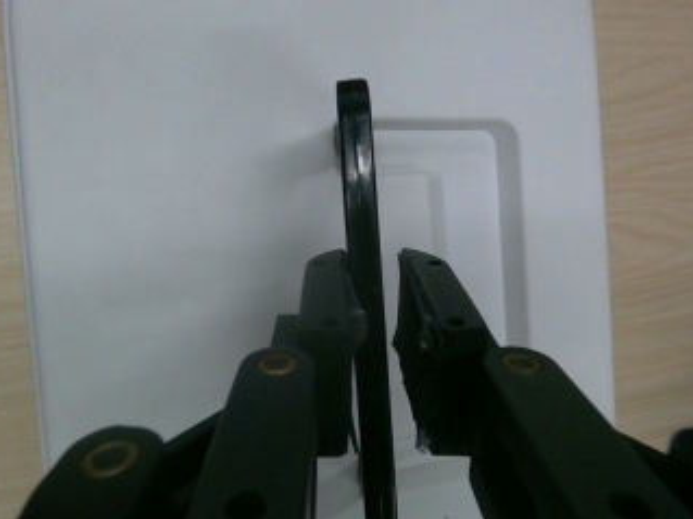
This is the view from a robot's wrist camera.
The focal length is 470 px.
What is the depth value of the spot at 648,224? 0.347 metres
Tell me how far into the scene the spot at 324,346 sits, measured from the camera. 0.078 metres
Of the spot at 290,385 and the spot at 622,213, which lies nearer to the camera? the spot at 290,385
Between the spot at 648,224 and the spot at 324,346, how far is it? 0.350 metres
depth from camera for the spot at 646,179 0.344 metres
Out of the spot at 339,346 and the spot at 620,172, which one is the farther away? the spot at 620,172
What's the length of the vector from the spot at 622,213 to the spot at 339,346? 0.331 metres
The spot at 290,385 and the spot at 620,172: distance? 0.346 metres
